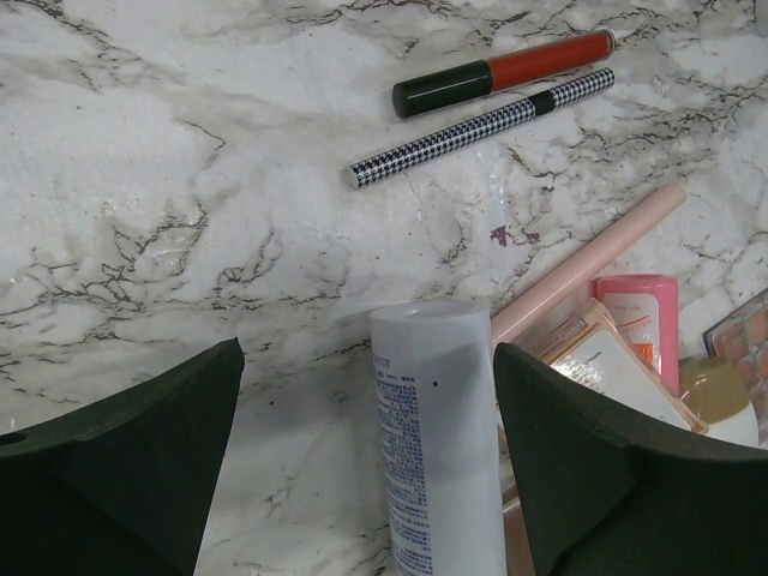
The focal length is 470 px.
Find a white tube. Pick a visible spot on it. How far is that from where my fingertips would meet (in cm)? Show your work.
Where the fingertips would meet: at (366, 353), depth ≈ 14.9 cm
White tube: at (430, 345), depth ≈ 15.6 cm
Ahead = object depth - fingertip depth = 15.6 - 14.9 = 0.7 cm
Right of the fingertips ≈ 2.1 cm
Down from the fingertips ≈ -0.2 cm
Total distance = sqrt(ahead^2 + right^2 + down^2) = sqrt(0.7^2 + 2.1^2 + (-0.2)^2) = 2.2 cm
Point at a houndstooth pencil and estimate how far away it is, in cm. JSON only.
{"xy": [486, 125], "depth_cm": 18.9}
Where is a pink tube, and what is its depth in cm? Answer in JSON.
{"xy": [550, 291], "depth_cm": 20.7}
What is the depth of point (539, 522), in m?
0.108
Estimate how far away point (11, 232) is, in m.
0.148
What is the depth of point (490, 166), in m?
0.201
